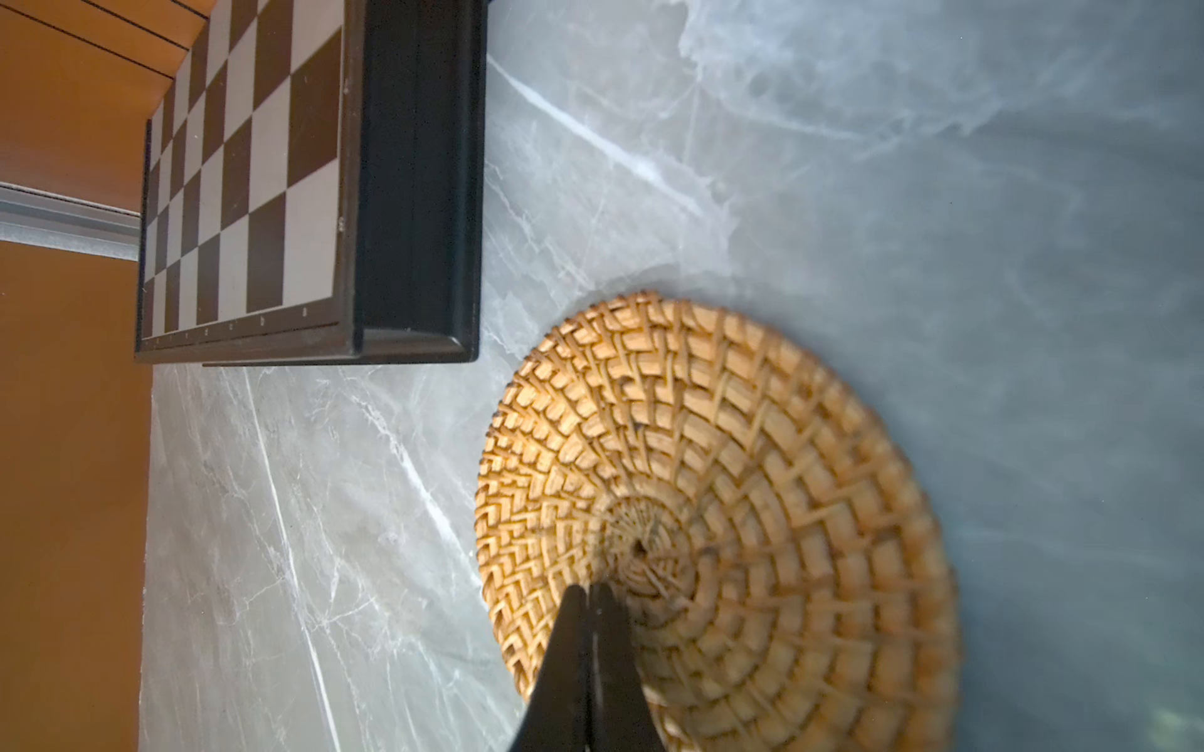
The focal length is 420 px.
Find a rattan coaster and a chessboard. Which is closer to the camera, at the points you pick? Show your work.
Rattan coaster: at (717, 521), depth ≈ 8.0 cm
Chessboard: at (261, 195), depth ≈ 15.0 cm
Depths: 8.0 < 15.0
Answer: rattan coaster
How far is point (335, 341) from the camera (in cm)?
10.7
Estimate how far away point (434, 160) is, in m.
0.12
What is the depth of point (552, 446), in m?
0.11
